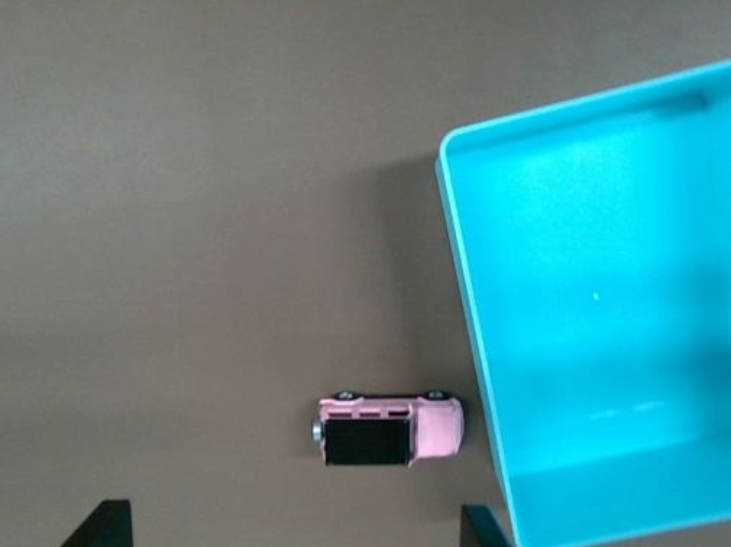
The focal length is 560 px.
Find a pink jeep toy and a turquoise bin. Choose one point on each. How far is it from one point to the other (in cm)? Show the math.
Pink jeep toy: at (358, 429), depth ≈ 47.0 cm
Turquoise bin: at (621, 222), depth ≈ 46.8 cm
Gap across the image ≈ 28.1 cm
Depth gap = 47.0 - 46.8 = 0.2 cm
Total distance = √(gap across the image² + depth gap²) = √(28.1² + 0.2²) = 28.1 cm
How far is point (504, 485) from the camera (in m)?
0.425
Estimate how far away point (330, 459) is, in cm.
47.5
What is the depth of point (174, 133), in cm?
46.5
